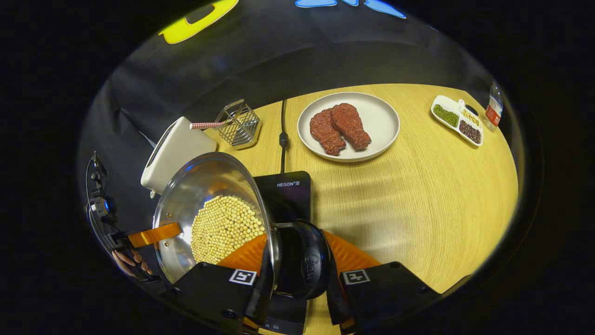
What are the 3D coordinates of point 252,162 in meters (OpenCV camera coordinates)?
(-0.112, -0.023, 0.351)

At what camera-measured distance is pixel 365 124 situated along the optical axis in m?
0.287

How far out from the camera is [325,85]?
0.404 meters

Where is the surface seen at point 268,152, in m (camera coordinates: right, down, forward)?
(-0.071, -0.049, 0.347)

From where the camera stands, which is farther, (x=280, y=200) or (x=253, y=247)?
(x=280, y=200)

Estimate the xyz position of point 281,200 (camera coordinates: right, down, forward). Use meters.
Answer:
(-0.024, 0.048, 0.209)

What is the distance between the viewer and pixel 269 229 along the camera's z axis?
105 millimetres

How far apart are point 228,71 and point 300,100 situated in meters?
0.270

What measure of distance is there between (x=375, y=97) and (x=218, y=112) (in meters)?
0.559

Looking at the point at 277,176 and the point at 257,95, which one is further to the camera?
the point at 257,95

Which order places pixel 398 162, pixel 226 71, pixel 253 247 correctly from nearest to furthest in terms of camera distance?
1. pixel 253 247
2. pixel 398 162
3. pixel 226 71

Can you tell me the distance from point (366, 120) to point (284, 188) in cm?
24.4

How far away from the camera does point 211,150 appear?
0.403m

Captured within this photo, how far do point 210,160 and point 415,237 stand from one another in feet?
1.059

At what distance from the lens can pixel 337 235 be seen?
20.3 cm

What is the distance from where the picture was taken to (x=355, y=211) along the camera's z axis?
0.700ft

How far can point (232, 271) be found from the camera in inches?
2.44

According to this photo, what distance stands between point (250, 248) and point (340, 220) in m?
0.154

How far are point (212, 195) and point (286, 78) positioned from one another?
428mm

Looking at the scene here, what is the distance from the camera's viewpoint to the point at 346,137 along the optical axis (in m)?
0.270

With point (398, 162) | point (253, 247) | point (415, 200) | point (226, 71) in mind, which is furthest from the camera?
point (226, 71)

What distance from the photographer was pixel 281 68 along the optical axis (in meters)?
0.355

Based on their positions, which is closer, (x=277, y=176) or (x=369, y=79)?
(x=277, y=176)
